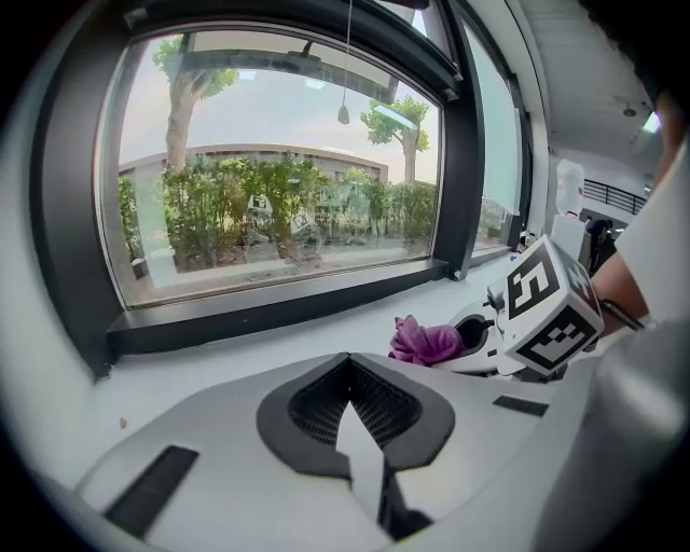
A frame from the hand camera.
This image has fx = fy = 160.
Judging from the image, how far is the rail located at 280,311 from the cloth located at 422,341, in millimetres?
It's about 221 mm.
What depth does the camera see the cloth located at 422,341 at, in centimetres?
About 18.6 cm from the camera.
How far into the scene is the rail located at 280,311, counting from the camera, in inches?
Maybe 10.3 in.
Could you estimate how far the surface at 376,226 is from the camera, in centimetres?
I'd say 42.7 cm.
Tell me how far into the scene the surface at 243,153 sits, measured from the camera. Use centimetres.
22.7 cm, roughly.
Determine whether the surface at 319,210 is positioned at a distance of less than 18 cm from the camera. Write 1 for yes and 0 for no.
0
